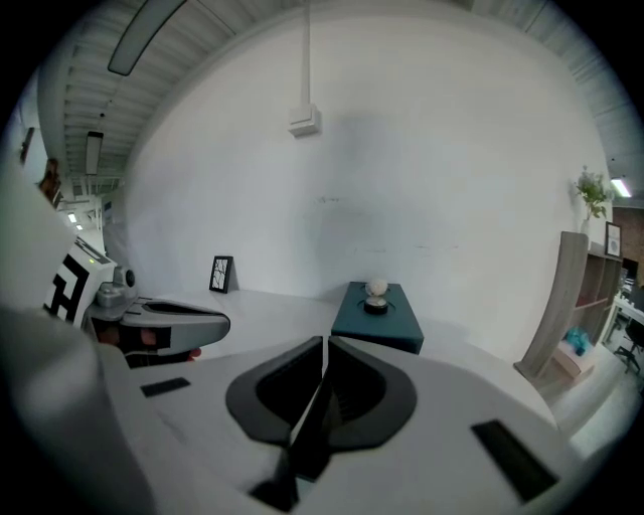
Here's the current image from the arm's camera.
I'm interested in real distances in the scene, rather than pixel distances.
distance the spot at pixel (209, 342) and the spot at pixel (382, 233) About 17 inches apart.
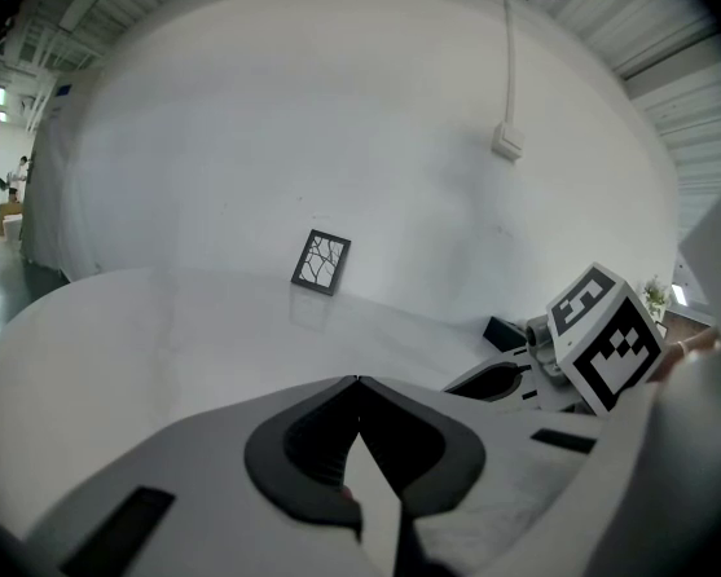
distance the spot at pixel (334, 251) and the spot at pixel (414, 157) About 13 inches apart.
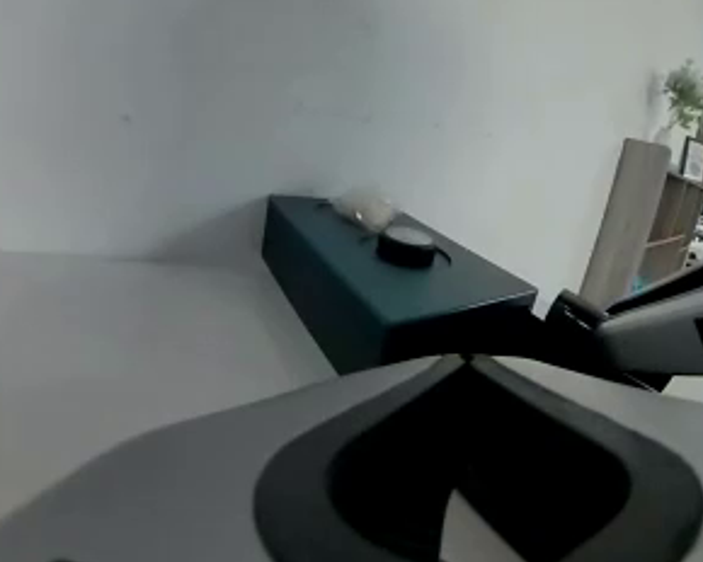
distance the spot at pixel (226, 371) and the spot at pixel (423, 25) About 16 inches apart.
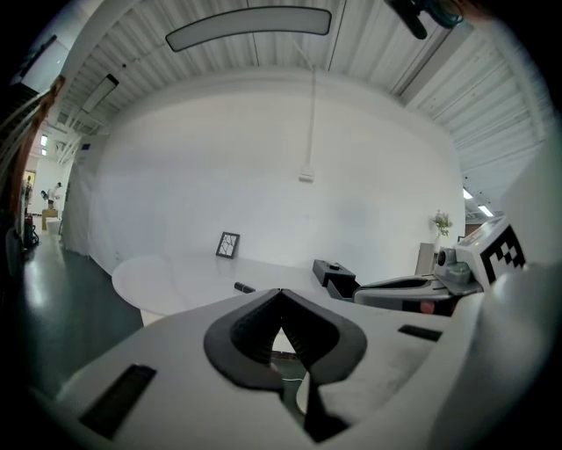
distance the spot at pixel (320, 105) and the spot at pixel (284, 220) About 38 inches apart.
